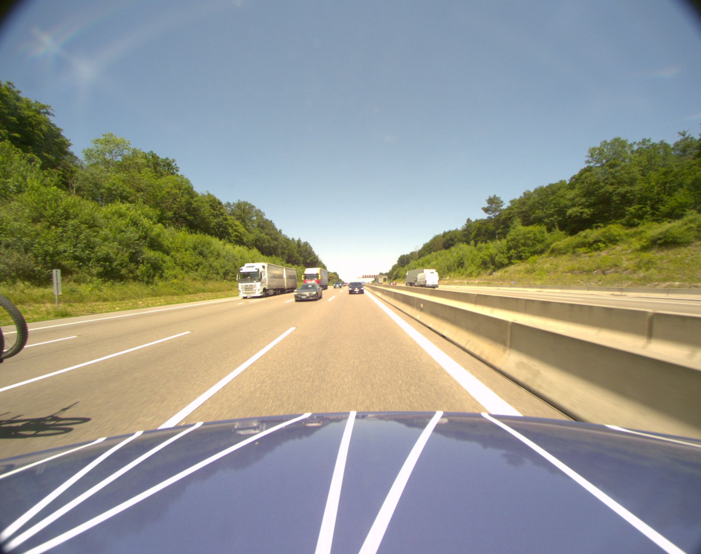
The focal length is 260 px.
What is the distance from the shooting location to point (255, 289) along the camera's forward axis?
27.9m

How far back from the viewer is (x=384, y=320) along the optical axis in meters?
10.3

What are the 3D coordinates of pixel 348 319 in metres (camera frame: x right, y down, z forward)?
(-0.05, 1.83, 10.85)

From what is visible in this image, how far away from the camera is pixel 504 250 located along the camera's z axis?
59561 millimetres

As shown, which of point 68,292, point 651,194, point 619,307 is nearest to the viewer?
point 619,307

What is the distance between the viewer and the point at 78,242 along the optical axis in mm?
21703

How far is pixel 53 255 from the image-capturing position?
19278mm

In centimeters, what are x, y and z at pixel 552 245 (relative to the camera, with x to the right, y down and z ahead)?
(3909, -600, 4917)

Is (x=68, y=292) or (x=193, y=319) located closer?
(x=193, y=319)

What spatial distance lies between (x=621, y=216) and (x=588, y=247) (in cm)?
2233

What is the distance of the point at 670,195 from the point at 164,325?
70927 millimetres

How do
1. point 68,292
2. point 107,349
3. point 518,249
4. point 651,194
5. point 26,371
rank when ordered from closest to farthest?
point 26,371
point 107,349
point 68,292
point 651,194
point 518,249

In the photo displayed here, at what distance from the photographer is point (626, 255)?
32727 mm

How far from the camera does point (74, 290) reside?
18396 mm

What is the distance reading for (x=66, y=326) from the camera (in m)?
12.1

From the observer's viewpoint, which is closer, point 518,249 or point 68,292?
point 68,292

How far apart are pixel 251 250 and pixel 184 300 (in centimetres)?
5101

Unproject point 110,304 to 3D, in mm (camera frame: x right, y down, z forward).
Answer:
(-18574, 2188, 19996)

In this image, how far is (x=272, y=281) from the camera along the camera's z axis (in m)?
31.6

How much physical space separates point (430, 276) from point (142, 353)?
32903 millimetres

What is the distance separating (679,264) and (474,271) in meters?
42.4

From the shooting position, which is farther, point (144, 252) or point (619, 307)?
point (144, 252)

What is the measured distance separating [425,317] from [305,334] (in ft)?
12.9
